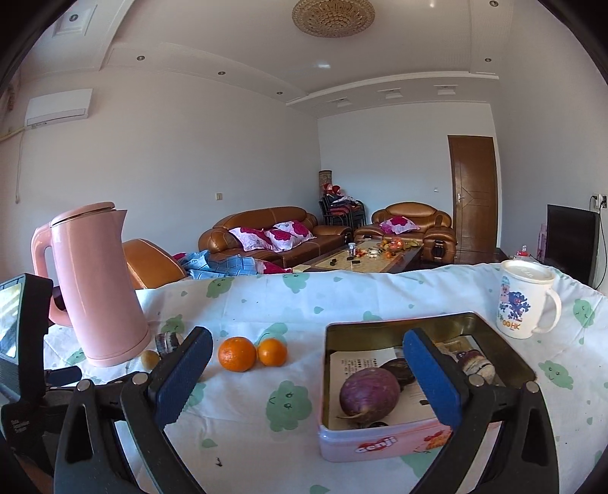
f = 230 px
Which one's further back, the spot at (x=486, y=284) or the tin seen at (x=380, y=445)?
a: the tin seen at (x=380, y=445) b: the spot at (x=486, y=284)
Answer: b
the camera and the spot at (x=450, y=321) less than 0.4 meters apart?
a: Yes b: No
Answer: a
So is the spot at (x=412, y=255) further from the camera than 1 meter, would you say?
a: Yes b: No
Answer: a
